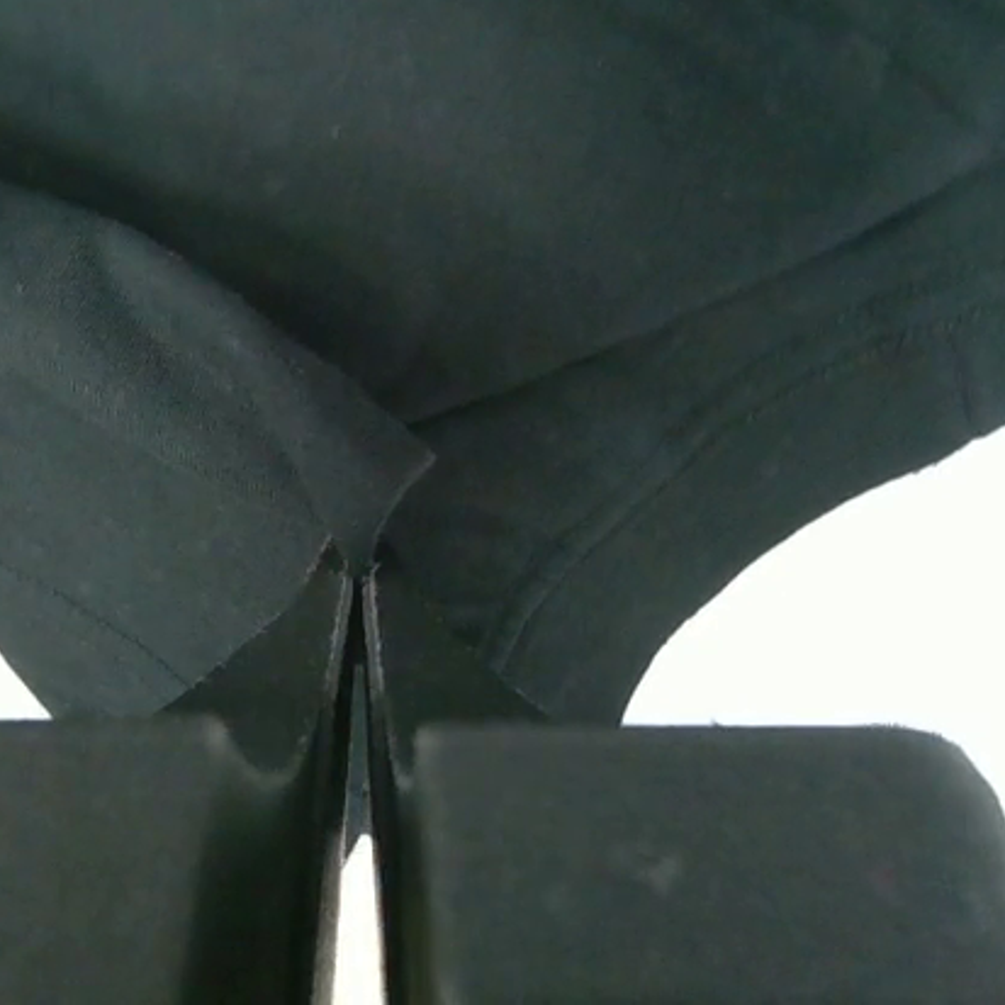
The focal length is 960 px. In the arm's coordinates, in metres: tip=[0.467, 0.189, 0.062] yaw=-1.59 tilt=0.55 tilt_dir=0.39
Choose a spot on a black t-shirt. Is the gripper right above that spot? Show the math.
Black t-shirt: pixel (142, 220)
Going straight down, the gripper lands at: (375, 524)
Gap right in the image ≈ -0.052 m
Gap up in the image ≈ 0.044 m
Image right, in the arm's axes = (cos(yaw), sin(yaw)) = (cos(-1.59), sin(-1.59)) = (-0.019, -1.000)
Image up, in the arm's axes = (-sin(yaw), cos(yaw)) = (1.000, -0.019)
Move = gap right × image right + gap up × image up = -0.052 × (-0.019, -1.000) + 0.044 × (1.000, -0.019) = (0.045, 0.051) m
Target = tip + move = (0.467, 0.189) + (0.045, 0.051) = (0.512, 0.240) m
Length of the move = √(0.045² + 0.051²) = 0.068 m
Lined up (within 0.02 m)? 0.068 ≥ 0.02, so no
